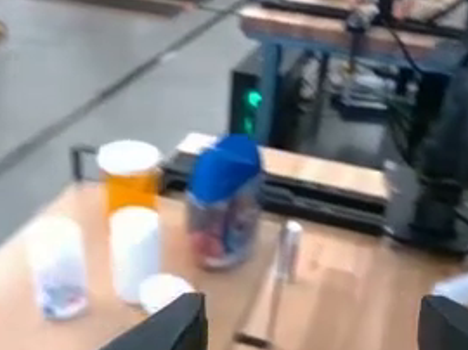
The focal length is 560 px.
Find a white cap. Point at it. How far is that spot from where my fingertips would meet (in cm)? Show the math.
Where the fingertips would meet: pixel (324, 322), depth ≈ 11.0 cm
White cap: pixel (127, 158), depth ≈ 43.1 cm
Forward = object depth - fingertip depth = 43.1 - 11.0 = 32.1 cm
Right of the fingertips ≈ -12.1 cm
Down from the fingertips ≈ -7.0 cm
Total distance = √(forward² + right² + down²) = √(32.1² + (-12.1)² + (-7.0)²) = 35.0 cm
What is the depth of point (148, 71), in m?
3.593
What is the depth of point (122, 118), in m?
2.977
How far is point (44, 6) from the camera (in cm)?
461.3
